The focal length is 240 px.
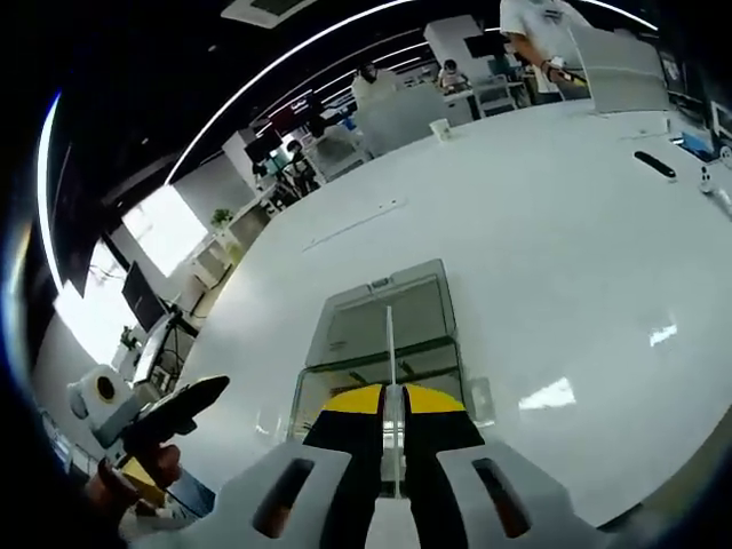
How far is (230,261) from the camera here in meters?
3.895

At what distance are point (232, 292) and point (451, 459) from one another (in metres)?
0.826

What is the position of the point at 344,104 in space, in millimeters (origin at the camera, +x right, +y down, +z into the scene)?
(-1018, -4338, 4844)

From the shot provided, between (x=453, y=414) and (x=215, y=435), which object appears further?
(x=215, y=435)

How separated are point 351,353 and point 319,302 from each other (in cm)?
17.2

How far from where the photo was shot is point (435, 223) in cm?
39.6

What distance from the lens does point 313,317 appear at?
0.370m

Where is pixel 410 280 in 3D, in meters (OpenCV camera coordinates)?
(0.029, 0.004, 0.284)

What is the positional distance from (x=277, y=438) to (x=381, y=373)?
0.169 meters

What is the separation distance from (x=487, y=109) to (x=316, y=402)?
294.8 centimetres

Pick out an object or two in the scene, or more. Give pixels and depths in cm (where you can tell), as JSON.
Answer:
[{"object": "dual guide fixture", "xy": [383, 332]}, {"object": "white table", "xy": [561, 252], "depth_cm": 23.0}, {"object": "black remote", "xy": [655, 164]}]

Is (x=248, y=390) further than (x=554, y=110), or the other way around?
(x=554, y=110)

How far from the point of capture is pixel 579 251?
8.48 inches

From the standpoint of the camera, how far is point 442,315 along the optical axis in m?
0.218

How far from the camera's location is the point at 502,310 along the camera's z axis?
22.4 centimetres

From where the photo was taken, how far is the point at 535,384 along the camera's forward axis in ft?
0.515

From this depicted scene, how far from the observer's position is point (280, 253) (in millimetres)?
682

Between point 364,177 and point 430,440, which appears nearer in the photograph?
point 430,440
